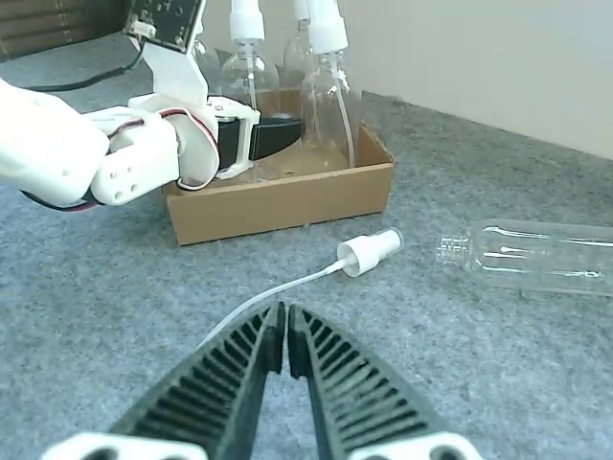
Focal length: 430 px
In camera coordinates, point (412, 230) has a depth of 30.3 cm.
As the crow flies, point (350, 345) to point (391, 106) is 39.1 cm.
The segment joining point (284, 14) and point (492, 166) has a length of 30.3 cm.
Between point (82, 124) and point (492, 166), the one that lies farther from the camera is point (492, 166).
Along the camera's viewing axis, point (284, 14) is 50.3 cm out.
The estimated depth of point (350, 345) from the camera is 10.8 cm.
Point (82, 124) and point (389, 277) are 18.4 cm apart.
